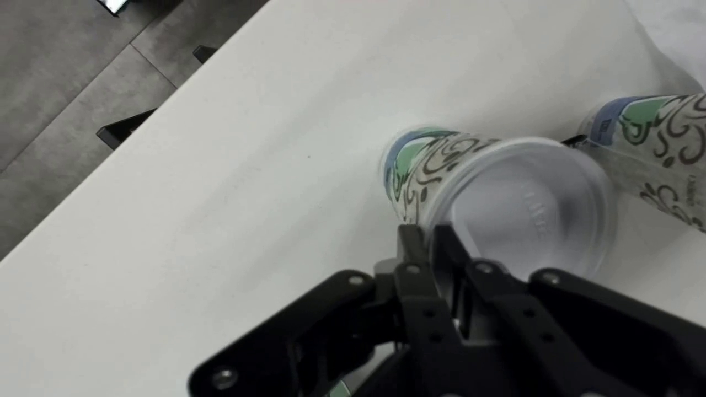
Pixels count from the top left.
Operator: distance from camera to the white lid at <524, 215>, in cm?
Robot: About 19.0 cm.
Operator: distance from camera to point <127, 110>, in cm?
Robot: About 106.8 cm.
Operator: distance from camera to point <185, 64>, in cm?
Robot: About 104.9 cm.
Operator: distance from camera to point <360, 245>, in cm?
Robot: About 29.7 cm.
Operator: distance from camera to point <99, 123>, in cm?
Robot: About 106.8 cm.
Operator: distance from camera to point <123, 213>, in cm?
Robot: About 26.0 cm.
